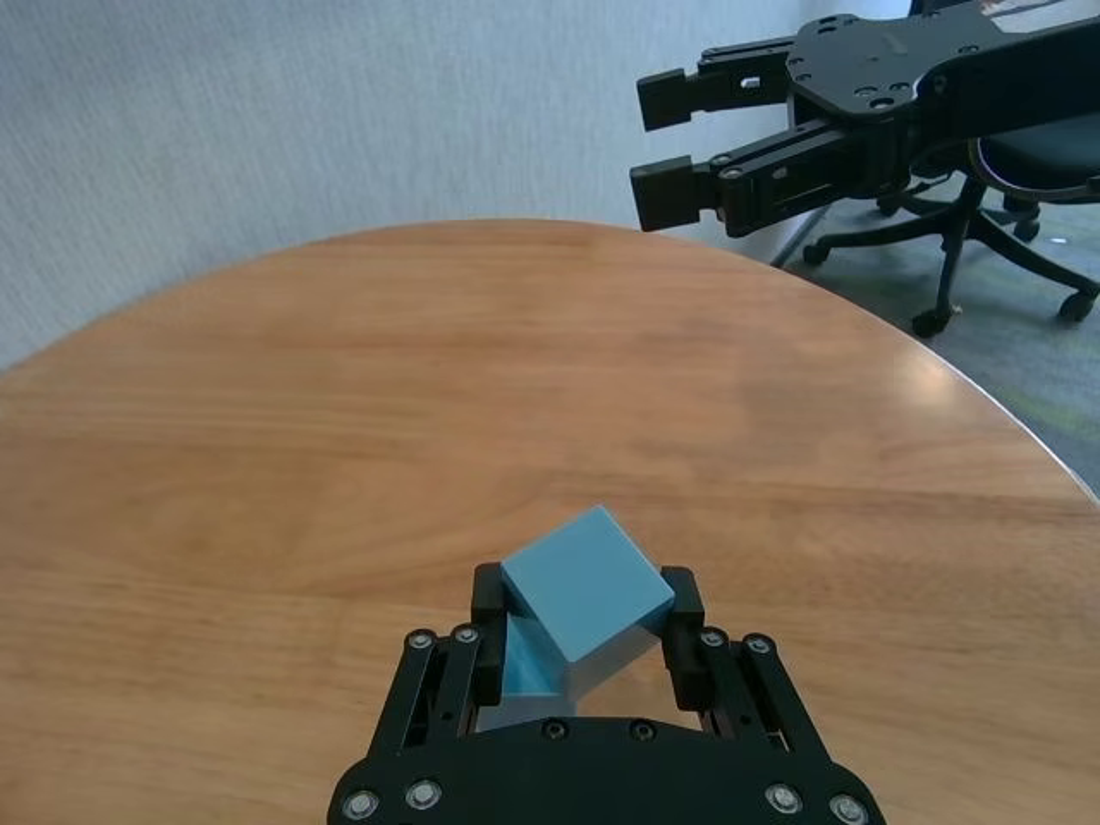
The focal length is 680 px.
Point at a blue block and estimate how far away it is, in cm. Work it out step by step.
Pixel: (593, 593)
Opposite edges: (542, 538), (628, 662)
Apparent span = √((628 − 542)² + (662 − 538)²) = 151 px
Actual span ≈ 3.7 cm
Distance = focal length × actual span / apparent span = 680 × 3.7 / 151 = 16.7 cm
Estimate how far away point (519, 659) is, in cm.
17.1
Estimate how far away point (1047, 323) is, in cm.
152.3
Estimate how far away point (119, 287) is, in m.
0.43
